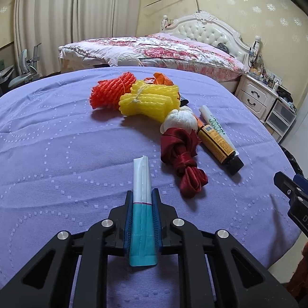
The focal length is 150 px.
depth reading for the black cap at (x=235, y=164):
15cm
the surface at (x=81, y=211) vs the purple table at (x=45, y=147) closest:
the surface at (x=81, y=211)
the dark red ribbon at (x=182, y=156) z-depth:
14cm
distance from the white ball at (x=179, y=120) to the black cap at (x=235, y=164):
8cm
farther from lens, the surface at (x=159, y=77) or the white ball at (x=179, y=120):
the surface at (x=159, y=77)
depth reading for the surface at (x=157, y=203):
9cm
sensor-to-surface at (x=21, y=175) distance:
11cm
the surface at (x=232, y=79) distance to camera:
132cm
